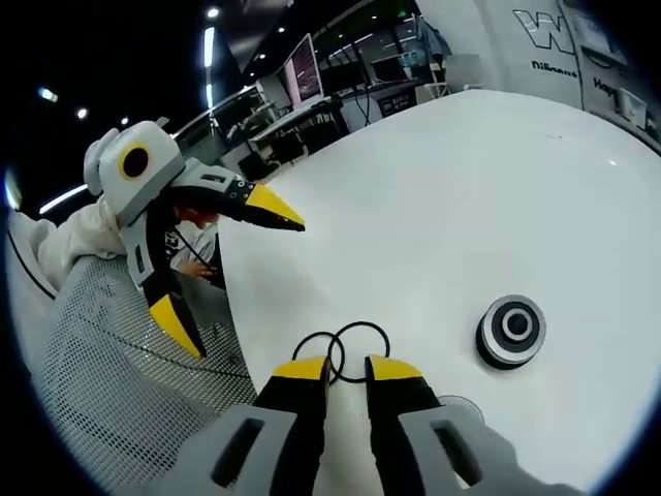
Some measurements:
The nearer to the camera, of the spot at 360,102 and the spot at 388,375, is the spot at 388,375.
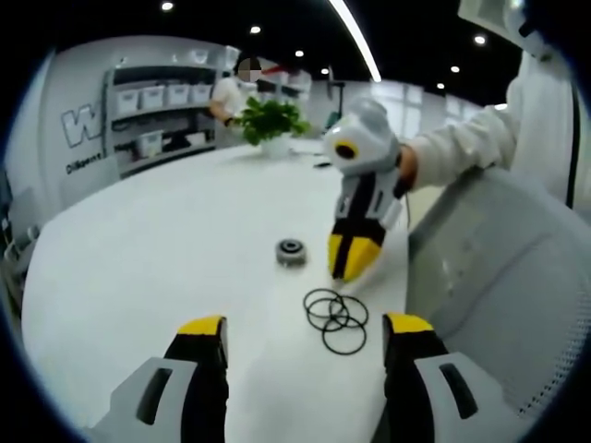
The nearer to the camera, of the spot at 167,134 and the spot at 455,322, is the spot at 455,322.
